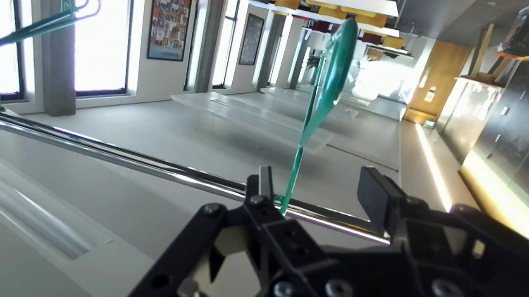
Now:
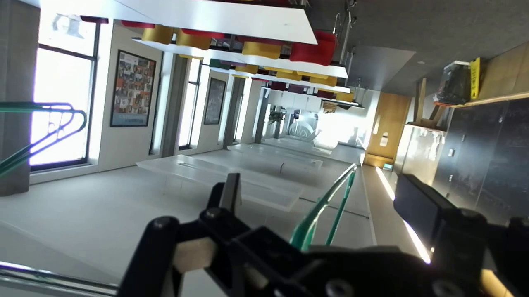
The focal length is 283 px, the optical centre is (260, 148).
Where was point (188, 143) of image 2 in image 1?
[222, 83]
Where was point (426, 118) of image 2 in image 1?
[484, 71]
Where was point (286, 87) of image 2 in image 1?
[328, 29]
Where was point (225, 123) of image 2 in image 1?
[261, 64]
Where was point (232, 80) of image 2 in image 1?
[272, 17]
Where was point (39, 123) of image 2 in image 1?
[82, 50]
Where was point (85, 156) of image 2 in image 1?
[124, 87]
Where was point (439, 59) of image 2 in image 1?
[514, 1]
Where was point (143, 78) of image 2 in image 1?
[179, 9]
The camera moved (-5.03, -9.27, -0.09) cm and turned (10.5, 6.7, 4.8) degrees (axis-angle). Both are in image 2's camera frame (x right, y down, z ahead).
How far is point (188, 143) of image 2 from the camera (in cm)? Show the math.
In image 1: (222, 83)
Lens distortion: small
With the camera's turn undone = (222, 83) rotated by (-10.5, -6.7, -4.8) degrees = (186, 140)
Disparity in y = 140 - 143 = -3 px, too small to triangulate
Estimated depth ≈ 724.3 cm
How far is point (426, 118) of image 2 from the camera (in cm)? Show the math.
In image 1: (484, 71)
Lens distortion: small
With the camera's turn undone = (484, 71) rotated by (-10.5, -6.7, -4.8) degrees = (424, 113)
Disparity in y = 113 - 118 = -5 px, too small to triangulate
Estimated depth ≈ 691.8 cm
